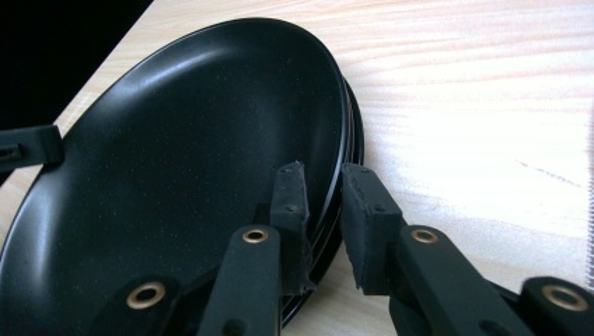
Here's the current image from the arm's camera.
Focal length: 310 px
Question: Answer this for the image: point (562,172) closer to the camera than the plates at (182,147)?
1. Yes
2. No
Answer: 1. Yes

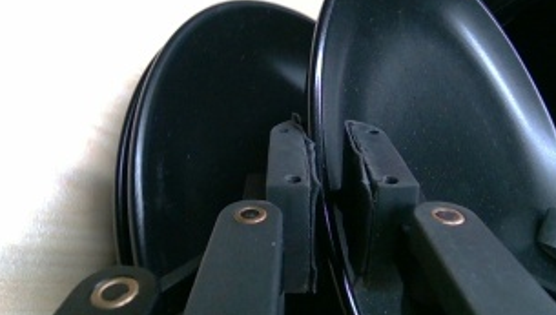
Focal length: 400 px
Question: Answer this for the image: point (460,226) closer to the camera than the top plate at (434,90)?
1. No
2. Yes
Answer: 2. Yes

